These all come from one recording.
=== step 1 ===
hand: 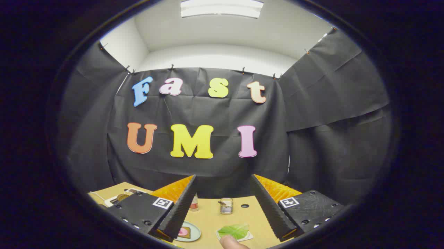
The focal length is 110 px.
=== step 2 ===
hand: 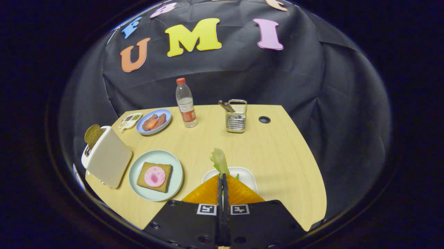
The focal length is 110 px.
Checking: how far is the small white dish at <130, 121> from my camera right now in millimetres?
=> 497 mm from the camera.
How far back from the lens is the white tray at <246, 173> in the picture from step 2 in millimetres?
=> About 285 mm.
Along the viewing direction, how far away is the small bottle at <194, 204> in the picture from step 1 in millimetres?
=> Close to 459 mm.
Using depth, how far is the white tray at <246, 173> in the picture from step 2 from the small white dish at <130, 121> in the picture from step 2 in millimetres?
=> Best guess: 712 mm.
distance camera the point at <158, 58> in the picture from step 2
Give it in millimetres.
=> Roughly 501 mm from the viewpoint.
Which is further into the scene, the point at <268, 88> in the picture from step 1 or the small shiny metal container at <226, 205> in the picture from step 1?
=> The point at <268, 88> in the picture from step 1 is deeper.
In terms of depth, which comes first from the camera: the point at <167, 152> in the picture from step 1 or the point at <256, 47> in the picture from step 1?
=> The point at <167, 152> in the picture from step 1 is the nearer one.
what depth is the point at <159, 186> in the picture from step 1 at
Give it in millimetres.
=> I'd say 706 mm.
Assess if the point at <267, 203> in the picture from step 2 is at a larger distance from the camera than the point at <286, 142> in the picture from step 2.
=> No.
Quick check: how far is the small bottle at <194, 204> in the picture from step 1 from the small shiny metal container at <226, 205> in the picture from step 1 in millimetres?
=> Looks like 182 mm.
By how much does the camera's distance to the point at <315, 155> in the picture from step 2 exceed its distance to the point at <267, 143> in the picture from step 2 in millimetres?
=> It's 240 mm deeper.
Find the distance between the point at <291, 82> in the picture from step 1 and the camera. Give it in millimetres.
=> The point at <291, 82> in the picture from step 1 sits about 886 mm away.
